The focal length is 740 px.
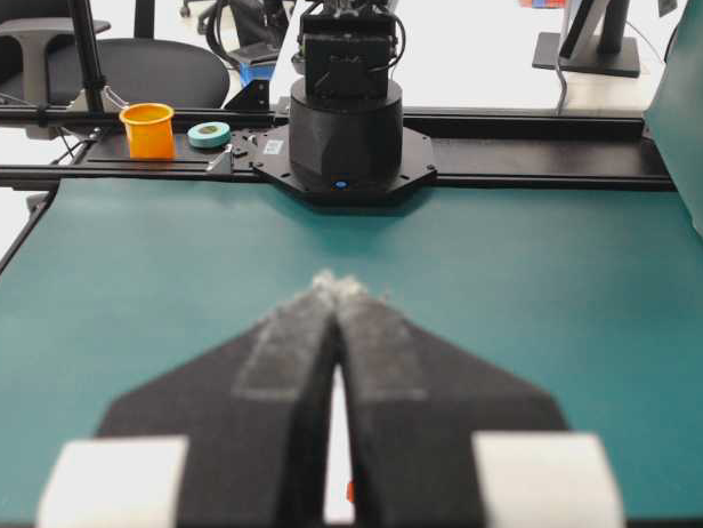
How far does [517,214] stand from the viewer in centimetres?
77.7

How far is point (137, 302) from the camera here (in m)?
0.626

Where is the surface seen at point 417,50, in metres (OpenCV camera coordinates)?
(0.110, -0.357, 1.251)

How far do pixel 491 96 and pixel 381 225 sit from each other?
16.83 inches

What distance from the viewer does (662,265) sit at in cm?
70.0

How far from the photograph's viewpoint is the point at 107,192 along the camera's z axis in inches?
30.94

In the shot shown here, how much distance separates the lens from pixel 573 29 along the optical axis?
1065 mm

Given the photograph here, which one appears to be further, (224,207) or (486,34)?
(486,34)

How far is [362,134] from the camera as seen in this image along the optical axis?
0.747 metres

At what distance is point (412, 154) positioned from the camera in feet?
2.715

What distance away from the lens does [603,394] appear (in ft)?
1.802

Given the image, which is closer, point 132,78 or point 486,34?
point 486,34

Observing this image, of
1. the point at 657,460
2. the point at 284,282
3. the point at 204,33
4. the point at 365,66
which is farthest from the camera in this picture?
the point at 204,33

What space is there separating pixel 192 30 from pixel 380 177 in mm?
2792

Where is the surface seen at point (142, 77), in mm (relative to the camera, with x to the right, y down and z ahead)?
(-465, -414, 1648)

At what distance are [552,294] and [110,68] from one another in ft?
4.441

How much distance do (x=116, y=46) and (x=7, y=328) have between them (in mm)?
1406

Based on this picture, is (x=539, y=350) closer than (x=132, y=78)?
Yes

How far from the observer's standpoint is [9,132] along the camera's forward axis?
931 mm

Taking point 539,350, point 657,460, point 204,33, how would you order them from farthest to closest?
point 204,33 → point 539,350 → point 657,460

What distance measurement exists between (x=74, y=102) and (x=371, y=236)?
0.453 m

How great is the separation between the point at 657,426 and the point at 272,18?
2555 mm

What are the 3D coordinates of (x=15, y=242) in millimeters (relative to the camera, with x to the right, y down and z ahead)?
(-316, -20, 695)
